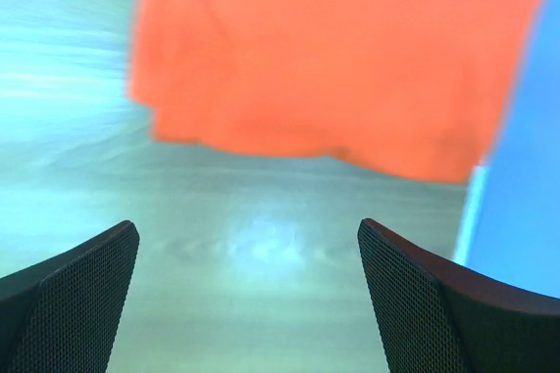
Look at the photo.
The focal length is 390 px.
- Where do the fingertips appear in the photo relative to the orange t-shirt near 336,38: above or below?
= below
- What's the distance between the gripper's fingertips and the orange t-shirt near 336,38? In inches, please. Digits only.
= 6.8
